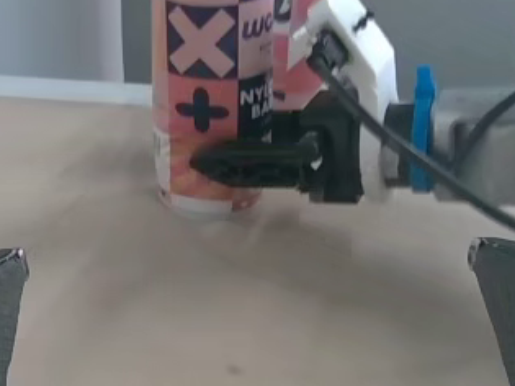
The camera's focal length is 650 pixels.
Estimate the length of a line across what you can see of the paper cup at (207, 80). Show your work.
Actual span: about 6.6 cm
Edges: (152, 80), (270, 80)
Apparent span = 270 - 152 = 118 px
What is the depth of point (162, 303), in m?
0.312
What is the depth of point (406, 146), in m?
0.311
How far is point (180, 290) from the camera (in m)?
0.323
